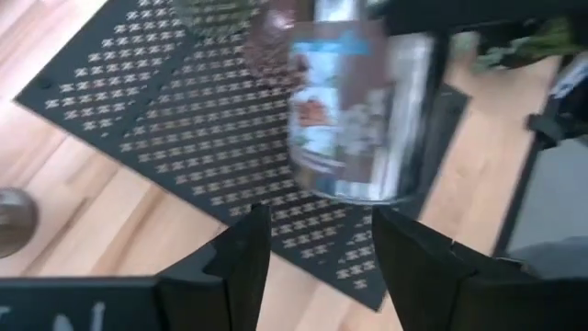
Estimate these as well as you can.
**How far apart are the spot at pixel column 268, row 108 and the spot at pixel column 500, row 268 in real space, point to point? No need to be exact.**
around 21 cm

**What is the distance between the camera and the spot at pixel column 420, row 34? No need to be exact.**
around 12 cm

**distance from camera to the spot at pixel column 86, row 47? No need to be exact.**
around 23 cm

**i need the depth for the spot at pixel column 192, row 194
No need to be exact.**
around 23 cm

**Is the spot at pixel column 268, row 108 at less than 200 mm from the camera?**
no

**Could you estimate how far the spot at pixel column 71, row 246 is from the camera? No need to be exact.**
around 32 cm

